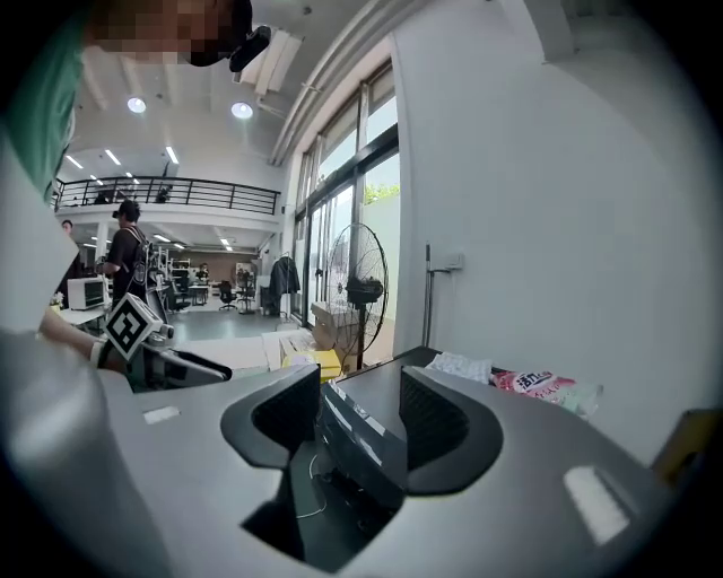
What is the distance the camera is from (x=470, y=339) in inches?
28.83

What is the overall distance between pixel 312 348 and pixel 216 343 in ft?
6.103

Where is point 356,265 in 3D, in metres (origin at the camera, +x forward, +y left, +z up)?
(1.856, 0.046, 0.190)

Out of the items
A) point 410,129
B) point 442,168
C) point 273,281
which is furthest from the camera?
point 273,281

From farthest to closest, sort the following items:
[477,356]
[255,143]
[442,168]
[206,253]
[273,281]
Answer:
[206,253]
[255,143]
[273,281]
[442,168]
[477,356]

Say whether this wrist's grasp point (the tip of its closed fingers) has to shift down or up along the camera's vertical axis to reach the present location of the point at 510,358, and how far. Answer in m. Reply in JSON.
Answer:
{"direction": "down", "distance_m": 0.279}

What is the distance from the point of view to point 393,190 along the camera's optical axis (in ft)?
4.996

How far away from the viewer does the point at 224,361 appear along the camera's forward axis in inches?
65.45

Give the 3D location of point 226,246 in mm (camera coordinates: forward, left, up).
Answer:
(4978, 4634, 1264)

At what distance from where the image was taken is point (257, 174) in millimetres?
3637

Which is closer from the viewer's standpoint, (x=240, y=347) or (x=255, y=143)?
(x=240, y=347)

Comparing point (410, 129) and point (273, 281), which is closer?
point (410, 129)

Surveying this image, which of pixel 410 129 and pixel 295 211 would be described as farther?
pixel 295 211

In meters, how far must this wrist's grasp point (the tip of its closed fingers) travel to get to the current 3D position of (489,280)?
0.821

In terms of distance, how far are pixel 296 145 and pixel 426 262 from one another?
4254mm

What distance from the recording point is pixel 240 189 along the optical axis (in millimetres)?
3493

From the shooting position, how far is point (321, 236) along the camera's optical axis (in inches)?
101.36

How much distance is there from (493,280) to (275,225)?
4.660 m

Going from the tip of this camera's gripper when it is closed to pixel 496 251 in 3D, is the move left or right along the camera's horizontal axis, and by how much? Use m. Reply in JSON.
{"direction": "right", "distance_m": 0.615}

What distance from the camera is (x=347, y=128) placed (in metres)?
2.219

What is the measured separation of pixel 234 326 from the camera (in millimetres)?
2865

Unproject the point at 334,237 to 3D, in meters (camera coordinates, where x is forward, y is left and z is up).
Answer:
(2.343, 0.360, 0.641)

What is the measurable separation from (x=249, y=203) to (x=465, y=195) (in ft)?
15.658

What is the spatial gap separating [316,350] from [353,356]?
34.4cm

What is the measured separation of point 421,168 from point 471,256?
0.640 m

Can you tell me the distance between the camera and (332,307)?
155.9 cm

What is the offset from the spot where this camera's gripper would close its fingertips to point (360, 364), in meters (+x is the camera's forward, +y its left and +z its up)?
(0.940, -0.009, -0.471)
